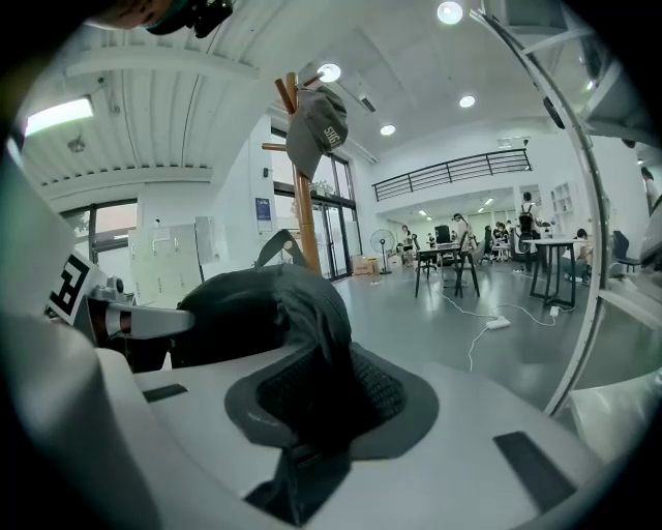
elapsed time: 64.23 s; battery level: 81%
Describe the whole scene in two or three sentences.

A fisheye view shows a bright, white-walled room with a high ceiling, a grey floor and a railing along an upper level. A dark fabric item lies close to the camera, with a cap hanging on a wooden coat stand behind it. Farther back, several people are near dark-legged tables, and a standing fan is by the glass doors.

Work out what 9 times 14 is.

9 times 14 is 126.

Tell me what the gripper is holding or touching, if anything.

It appears to be touching a black fabric item between its dark pads.

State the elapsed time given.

The elapsed time is 64.23 s.

How far into the scene is the point at (348,217), counting from the camera (m)? Answer in a sentence.

From where the picture was taken, the point at (348,217) is about 5.24m away.

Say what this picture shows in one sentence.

It shows a wide fisheye view from a gripper of a dark fabric item, a wooden coat stand with a cap on it, and a large white room with people in the background.

What distance is the point at (358,313) from the camera at (m)? Answer in a sentence.

Relative to the camera, the point at (358,313) sits at a depth of 2.20m.

